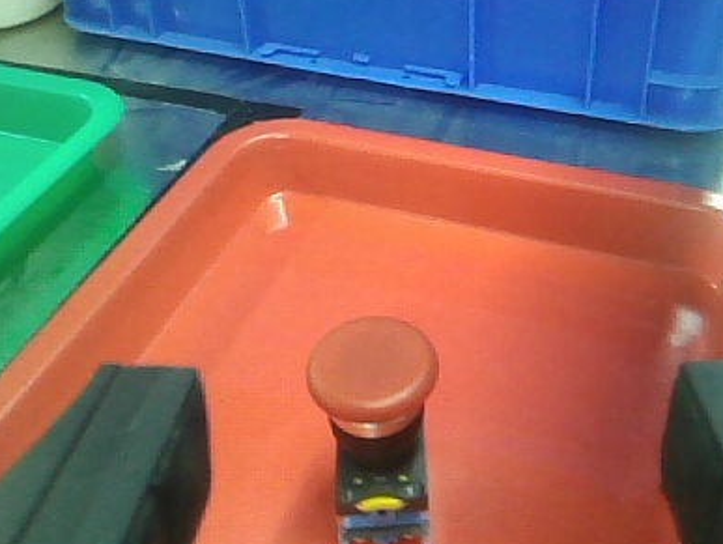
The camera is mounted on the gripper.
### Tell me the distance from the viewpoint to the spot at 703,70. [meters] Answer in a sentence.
In this image, the depth of the spot at 703,70 is roughly 0.438 m.

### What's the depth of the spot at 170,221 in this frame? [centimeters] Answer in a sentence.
In this image, the depth of the spot at 170,221 is roughly 39.9 cm.

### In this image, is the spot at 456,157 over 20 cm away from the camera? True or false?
True

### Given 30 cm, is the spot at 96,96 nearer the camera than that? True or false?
False

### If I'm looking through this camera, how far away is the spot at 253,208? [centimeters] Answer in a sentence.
Relative to the camera, the spot at 253,208 sits at a depth of 43.9 cm.

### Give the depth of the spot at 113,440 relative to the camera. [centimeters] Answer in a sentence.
From the lens, the spot at 113,440 is about 9.9 cm away.

